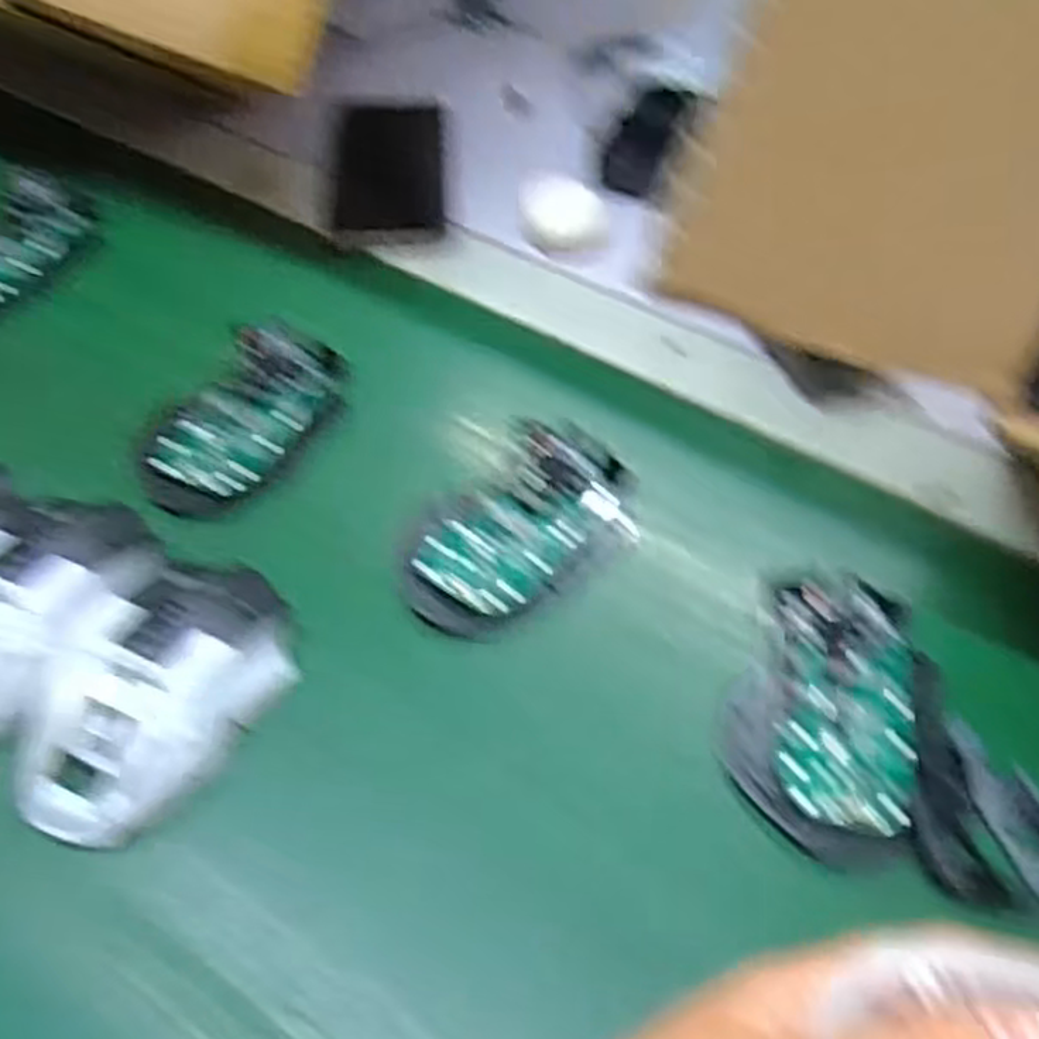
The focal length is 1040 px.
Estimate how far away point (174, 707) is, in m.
0.355
